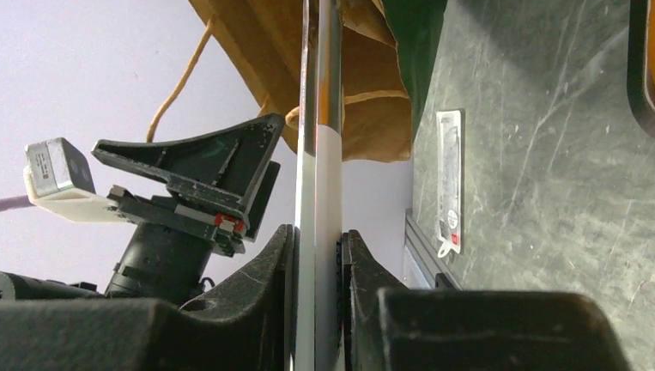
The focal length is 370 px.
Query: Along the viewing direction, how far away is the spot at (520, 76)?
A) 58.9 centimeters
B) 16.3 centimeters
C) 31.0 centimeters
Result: C
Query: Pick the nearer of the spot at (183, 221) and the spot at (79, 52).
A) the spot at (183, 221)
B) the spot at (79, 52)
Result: A
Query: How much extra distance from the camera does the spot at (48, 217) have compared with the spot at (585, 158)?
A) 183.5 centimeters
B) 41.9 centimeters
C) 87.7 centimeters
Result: B
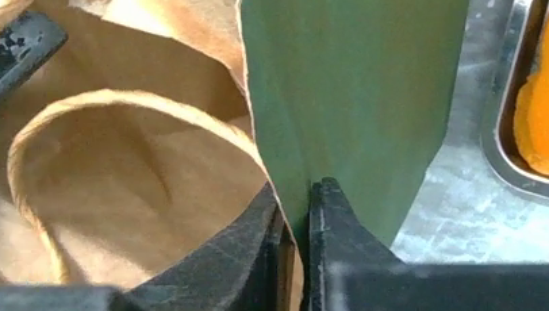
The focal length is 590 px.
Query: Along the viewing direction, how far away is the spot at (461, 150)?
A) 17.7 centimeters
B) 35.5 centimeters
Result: B
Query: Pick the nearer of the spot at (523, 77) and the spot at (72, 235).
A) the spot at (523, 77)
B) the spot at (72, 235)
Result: B
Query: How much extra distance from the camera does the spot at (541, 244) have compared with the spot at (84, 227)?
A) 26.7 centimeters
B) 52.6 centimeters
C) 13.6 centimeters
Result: C
